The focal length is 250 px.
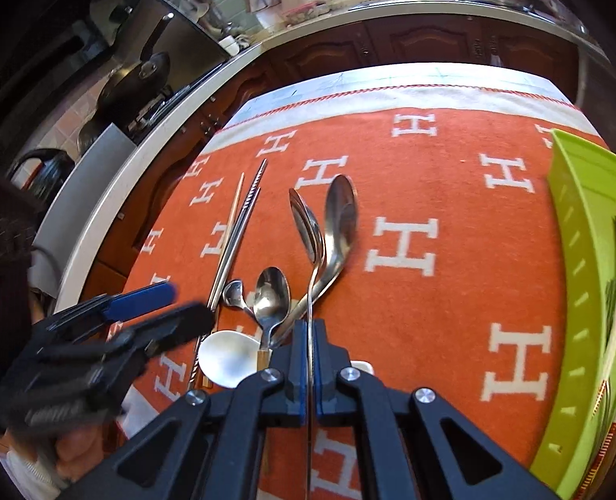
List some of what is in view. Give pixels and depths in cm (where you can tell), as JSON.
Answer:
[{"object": "green utensil tray", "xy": [585, 267]}, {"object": "pan", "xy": [136, 81]}, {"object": "large steel spoon", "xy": [305, 224], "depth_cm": 15.5}]

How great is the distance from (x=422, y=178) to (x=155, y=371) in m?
0.307

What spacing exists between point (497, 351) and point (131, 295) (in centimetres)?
23.4

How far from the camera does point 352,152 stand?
0.225 metres

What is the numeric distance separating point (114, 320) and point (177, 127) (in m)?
0.452

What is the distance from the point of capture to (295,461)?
0.349ft

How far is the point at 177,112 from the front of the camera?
1.337ft

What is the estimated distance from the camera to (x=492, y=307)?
10.9 cm

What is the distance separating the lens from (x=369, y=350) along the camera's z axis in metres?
0.130

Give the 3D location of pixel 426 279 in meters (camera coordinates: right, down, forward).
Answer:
(0.074, 0.018, 0.137)

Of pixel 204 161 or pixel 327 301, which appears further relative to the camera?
pixel 204 161

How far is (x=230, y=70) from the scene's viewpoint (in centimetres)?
51.2

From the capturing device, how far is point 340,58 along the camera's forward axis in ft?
1.985

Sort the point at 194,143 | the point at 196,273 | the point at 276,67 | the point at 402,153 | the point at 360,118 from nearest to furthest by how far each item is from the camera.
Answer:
1. the point at 402,153
2. the point at 196,273
3. the point at 360,118
4. the point at 194,143
5. the point at 276,67

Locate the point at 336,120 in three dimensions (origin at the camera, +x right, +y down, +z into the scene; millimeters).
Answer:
(36, -162, 271)

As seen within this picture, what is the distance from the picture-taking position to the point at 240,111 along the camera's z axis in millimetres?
465

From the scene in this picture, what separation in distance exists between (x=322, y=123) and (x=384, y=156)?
0.117 metres

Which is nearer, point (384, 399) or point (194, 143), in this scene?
point (384, 399)
